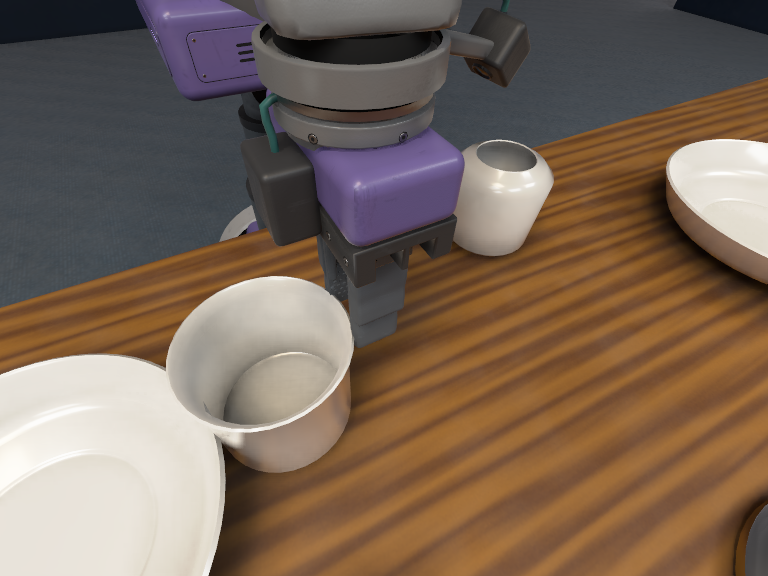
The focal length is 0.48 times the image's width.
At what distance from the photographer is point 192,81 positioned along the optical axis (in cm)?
44.4

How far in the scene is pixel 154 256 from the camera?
1.450 meters

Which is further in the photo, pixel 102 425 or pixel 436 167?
pixel 102 425

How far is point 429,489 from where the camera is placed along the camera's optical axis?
0.857 feet

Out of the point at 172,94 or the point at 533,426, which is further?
the point at 172,94

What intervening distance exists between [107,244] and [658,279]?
68.57 inches

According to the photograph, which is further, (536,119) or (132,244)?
(536,119)

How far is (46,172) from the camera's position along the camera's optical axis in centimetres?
179.1

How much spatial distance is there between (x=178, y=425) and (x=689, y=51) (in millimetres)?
4500

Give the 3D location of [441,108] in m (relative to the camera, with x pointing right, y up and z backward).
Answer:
(0.353, 1.101, -2.361)

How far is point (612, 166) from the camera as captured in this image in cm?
54.4

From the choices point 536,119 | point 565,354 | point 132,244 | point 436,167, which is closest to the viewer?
point 436,167

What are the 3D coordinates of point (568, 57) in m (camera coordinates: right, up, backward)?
(1.453, 1.816, -3.032)

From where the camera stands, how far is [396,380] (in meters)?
0.314

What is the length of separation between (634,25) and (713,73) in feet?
3.914

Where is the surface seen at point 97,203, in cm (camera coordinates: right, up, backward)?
(-122.8, 36.2, -165.0)

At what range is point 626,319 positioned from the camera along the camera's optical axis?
0.363 m

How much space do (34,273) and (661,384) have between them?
1824mm

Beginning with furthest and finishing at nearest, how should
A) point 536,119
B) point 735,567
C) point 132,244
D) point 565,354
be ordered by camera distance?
point 536,119 > point 132,244 > point 565,354 > point 735,567

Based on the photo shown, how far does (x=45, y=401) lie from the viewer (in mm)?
266

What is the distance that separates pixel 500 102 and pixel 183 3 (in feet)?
7.928

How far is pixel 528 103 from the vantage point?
244.6 centimetres

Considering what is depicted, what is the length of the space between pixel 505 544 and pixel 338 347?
0.164 meters
